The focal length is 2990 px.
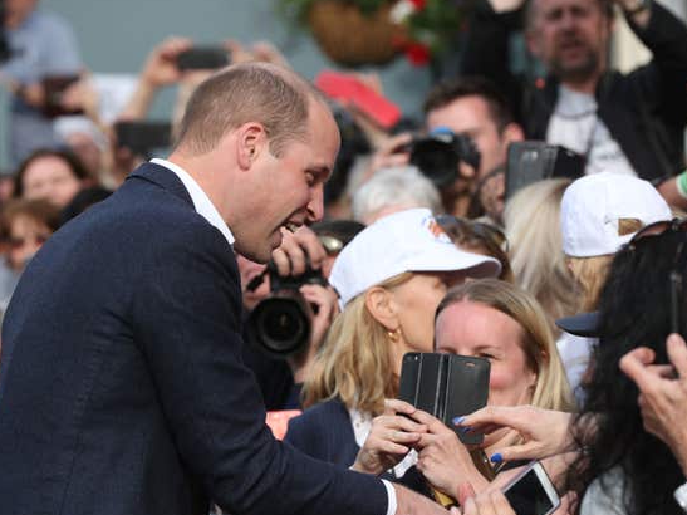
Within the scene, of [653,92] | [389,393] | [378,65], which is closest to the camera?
[389,393]

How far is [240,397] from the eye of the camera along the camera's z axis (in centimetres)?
582

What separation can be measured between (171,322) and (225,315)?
197mm

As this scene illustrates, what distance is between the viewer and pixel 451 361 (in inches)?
253

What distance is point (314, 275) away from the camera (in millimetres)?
9344

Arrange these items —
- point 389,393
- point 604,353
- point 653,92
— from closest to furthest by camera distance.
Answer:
point 604,353
point 389,393
point 653,92

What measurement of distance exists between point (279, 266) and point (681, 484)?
3.97 meters

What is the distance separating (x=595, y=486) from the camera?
18.2 feet

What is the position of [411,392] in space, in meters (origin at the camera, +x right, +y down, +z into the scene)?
(0.15, 0.30, 6.58)

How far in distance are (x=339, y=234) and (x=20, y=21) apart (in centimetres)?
983

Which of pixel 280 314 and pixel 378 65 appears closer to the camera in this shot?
pixel 280 314

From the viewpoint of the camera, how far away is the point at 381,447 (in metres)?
6.51

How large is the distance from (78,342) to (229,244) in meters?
0.42

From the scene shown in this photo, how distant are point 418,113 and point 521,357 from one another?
1855cm

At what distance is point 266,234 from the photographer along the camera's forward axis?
6184mm

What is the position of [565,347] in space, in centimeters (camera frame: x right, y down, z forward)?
(62, 25, 836)

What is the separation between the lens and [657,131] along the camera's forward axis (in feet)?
36.3

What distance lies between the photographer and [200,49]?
15746 mm

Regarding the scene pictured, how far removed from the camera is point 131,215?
19.2 feet

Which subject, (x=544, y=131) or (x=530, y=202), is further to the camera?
(x=544, y=131)

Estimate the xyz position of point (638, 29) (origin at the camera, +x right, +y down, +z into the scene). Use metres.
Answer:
(1.08, -0.84, 10.96)

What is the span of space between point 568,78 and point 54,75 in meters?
6.00

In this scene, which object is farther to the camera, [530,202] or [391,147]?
[391,147]
